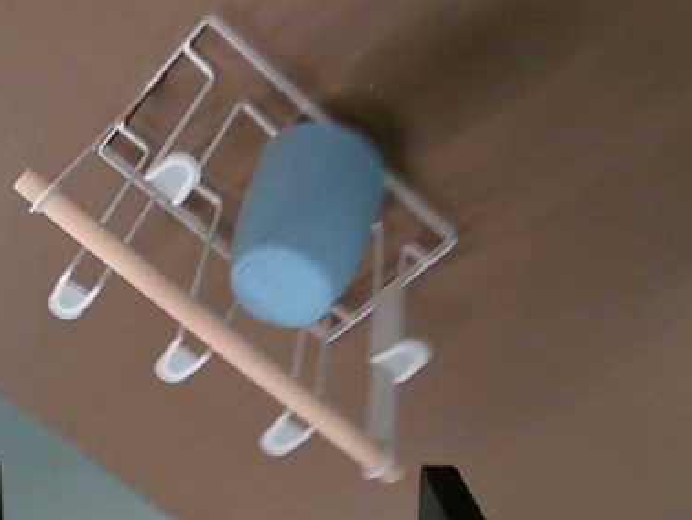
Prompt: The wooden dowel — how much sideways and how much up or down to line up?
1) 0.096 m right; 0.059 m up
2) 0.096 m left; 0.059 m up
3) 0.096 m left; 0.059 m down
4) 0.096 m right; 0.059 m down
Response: 2)

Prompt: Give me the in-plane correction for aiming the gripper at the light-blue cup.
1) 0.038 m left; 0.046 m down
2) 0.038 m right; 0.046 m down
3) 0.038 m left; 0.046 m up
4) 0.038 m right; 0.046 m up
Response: 4)

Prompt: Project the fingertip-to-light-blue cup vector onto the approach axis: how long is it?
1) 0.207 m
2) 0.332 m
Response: 1)

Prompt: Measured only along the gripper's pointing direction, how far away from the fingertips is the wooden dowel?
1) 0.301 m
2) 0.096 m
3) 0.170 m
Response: 3)

